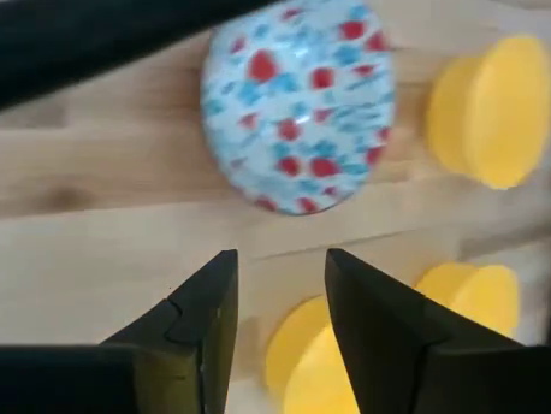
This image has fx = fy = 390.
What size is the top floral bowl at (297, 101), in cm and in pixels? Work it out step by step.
Actual span ≈ 11.1 cm
Edges: (265, 9), (340, 200)
Apparent span = √((340 − 265)² + (200 − 9)²) = 205 px
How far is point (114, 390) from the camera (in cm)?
3.6
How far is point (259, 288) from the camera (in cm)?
27.6
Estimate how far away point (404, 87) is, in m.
0.307
